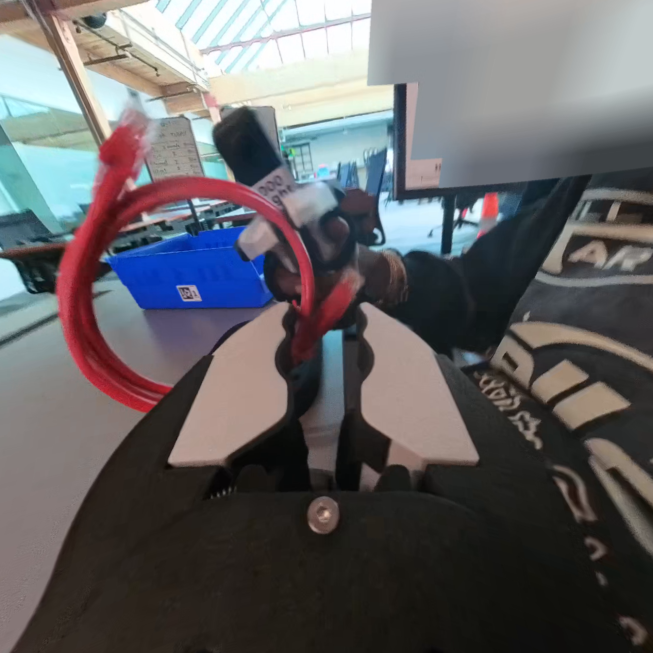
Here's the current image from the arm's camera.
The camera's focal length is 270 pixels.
depth of the blue bin near (183, 272)
[A] 44.0 cm
[B] 20.4 cm
[A]
How far away from the viewer does the grey table near (53, 406) sit?
[A] 28.8 cm
[B] 19.5 cm
[A]
Point (45, 119) — depth?
[A] 417.9 cm
[B] 228.1 cm
[A]
Of point (156, 489) and point (116, 223), which has the smaller depth?
[A] point (156, 489)
[B] point (116, 223)
[A]
How much is the distance from point (116, 223) to the grey table near (53, 406)?
[A] 30.0 cm
[B] 49.0 cm
[A]
Now find how far the blue bin near (183, 272) is from point (269, 278).
[A] 14.9 cm
[B] 70.8 cm
[C] 32.5 cm
[C]
How far is point (45, 119) from point (141, 116)?
[A] 662.9 cm
[B] 325.2 cm
[A]
I'd like the distance from the camera to point (196, 255).
[A] 60.9 cm
[B] 89.8 cm
[C] 41.3 cm
[C]
